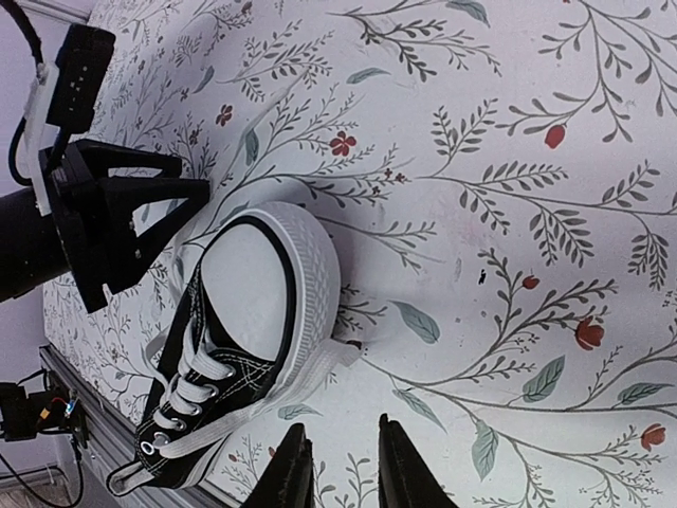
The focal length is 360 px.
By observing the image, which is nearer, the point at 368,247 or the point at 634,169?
the point at 634,169

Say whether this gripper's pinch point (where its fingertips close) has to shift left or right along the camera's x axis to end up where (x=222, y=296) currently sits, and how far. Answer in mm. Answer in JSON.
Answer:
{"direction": "left", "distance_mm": 54}

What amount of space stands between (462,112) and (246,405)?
0.17m

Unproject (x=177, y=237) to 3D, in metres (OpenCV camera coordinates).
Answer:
(-0.123, -0.011, 0.253)

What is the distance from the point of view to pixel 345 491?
0.555 feet

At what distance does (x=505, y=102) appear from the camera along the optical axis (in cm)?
13.5

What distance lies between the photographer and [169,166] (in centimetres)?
23.2

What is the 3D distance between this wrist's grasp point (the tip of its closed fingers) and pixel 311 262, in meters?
0.07

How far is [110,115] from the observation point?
0.36 metres

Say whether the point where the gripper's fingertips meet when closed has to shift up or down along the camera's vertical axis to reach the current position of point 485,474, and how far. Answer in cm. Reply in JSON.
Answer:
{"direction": "down", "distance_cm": 4.8}

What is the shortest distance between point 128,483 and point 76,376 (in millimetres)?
316

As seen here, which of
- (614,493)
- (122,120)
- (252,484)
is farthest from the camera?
(122,120)

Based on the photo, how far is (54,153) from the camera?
14.8cm

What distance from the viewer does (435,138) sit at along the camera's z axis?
0.15 m

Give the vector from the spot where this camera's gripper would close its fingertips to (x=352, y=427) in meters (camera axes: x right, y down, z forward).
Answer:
(0.005, 0.037, 0.076)

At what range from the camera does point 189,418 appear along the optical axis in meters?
0.17

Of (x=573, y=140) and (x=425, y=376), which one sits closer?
(x=573, y=140)

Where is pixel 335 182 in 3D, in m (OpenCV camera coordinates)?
(-0.002, -0.035, 0.179)

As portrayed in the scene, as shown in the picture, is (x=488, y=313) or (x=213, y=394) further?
(x=213, y=394)

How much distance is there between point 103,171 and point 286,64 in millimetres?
139

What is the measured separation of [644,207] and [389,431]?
12.4 cm

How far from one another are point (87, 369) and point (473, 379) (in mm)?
466

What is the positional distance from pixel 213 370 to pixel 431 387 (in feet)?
0.33

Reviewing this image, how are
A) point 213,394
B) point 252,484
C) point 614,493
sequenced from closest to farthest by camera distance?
point 614,493 → point 213,394 → point 252,484

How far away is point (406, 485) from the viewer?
0.06 metres

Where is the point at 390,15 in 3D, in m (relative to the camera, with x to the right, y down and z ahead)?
(0.027, -0.127, 0.164)

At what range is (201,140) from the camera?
0.798 ft
